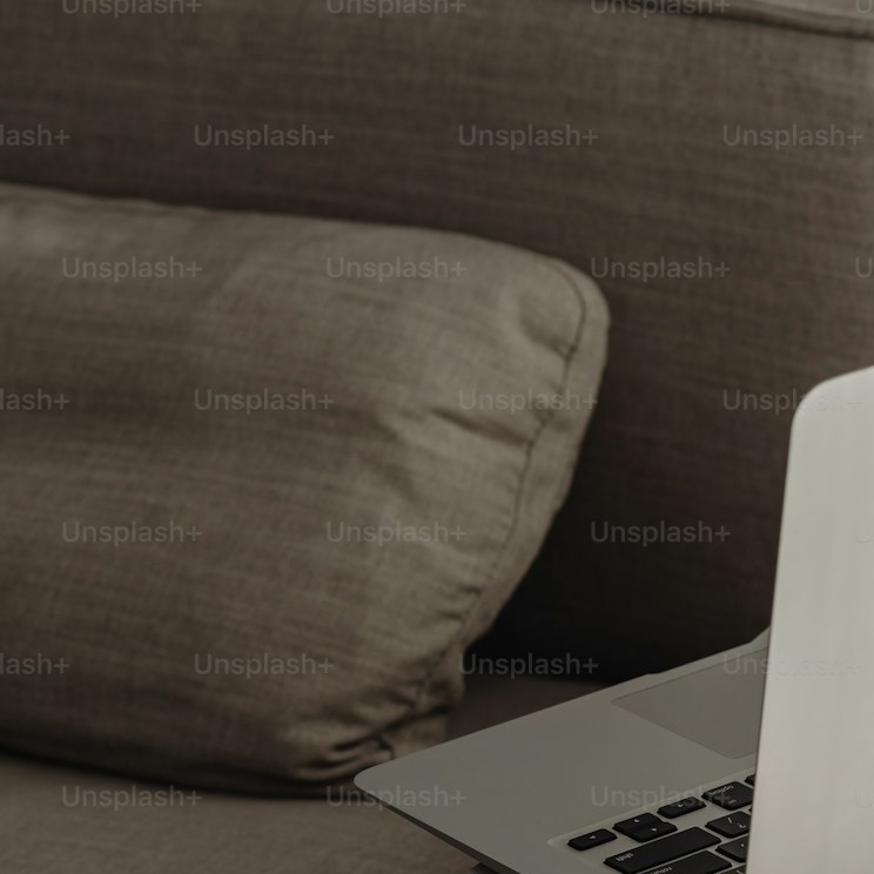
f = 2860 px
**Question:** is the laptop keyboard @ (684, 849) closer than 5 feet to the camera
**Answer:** Yes.

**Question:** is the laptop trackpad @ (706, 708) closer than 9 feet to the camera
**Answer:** Yes.

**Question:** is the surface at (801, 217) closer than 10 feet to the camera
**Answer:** Yes.

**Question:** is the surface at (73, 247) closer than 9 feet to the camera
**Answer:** Yes.

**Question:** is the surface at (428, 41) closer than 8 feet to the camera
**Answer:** Yes.

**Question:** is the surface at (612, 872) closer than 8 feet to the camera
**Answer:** Yes.

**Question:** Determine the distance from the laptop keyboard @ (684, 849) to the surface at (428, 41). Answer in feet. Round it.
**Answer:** 2 feet.

